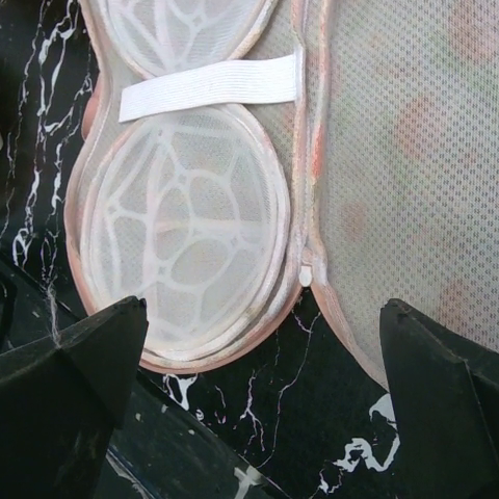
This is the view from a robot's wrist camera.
The white strap seen at (244, 82): nearer than 30 cm to the end effector's fingertips?
=> Yes.
